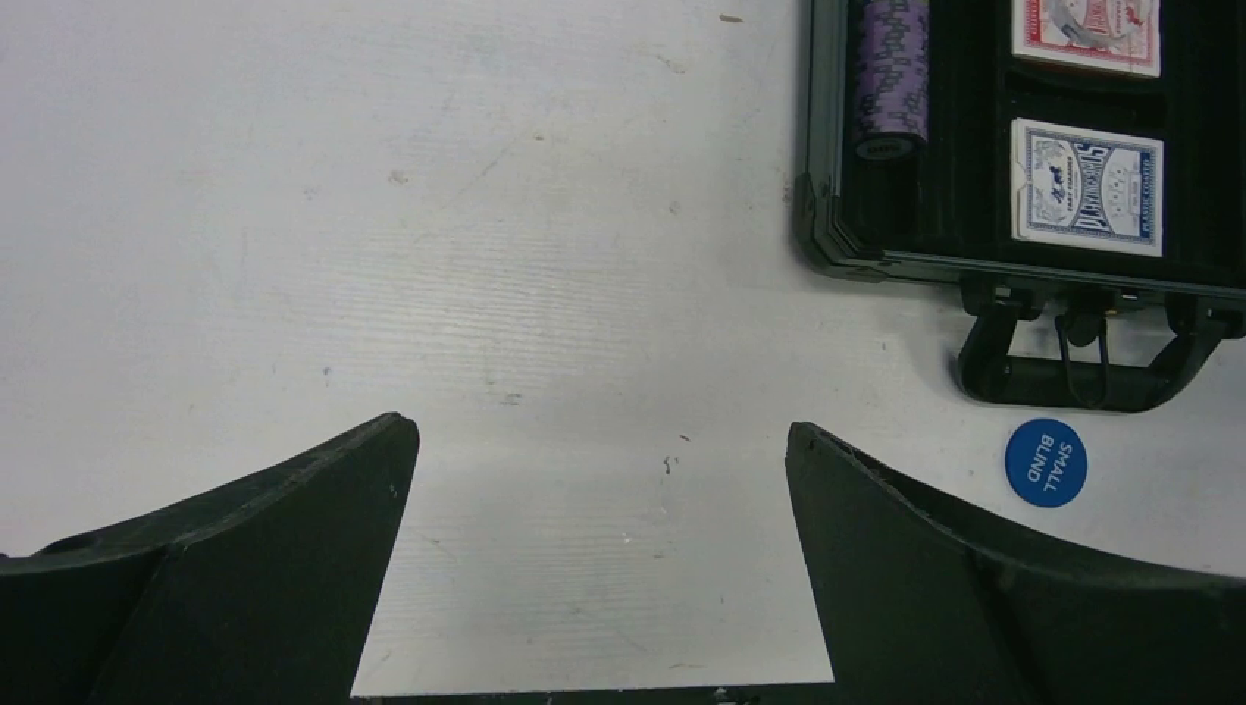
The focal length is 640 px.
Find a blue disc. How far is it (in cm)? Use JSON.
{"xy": [1045, 456], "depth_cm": 34.7}
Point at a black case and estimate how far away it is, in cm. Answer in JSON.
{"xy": [901, 219], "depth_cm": 32.4}
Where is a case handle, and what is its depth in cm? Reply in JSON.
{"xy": [1001, 378], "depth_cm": 32.5}
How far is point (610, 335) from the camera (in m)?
0.318
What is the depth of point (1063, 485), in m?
0.347
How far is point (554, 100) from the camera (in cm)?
32.2
